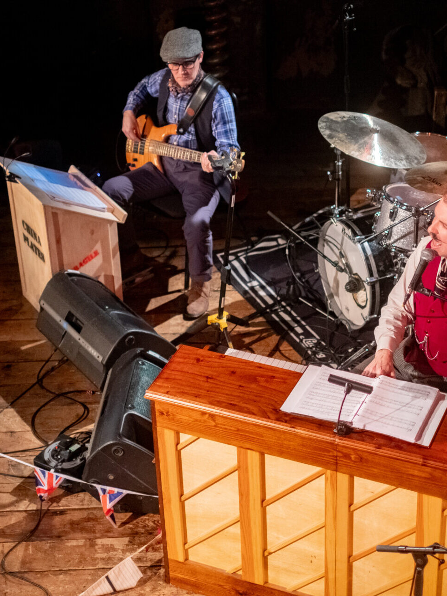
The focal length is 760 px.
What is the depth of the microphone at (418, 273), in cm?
253.9
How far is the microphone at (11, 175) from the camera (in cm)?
466.4
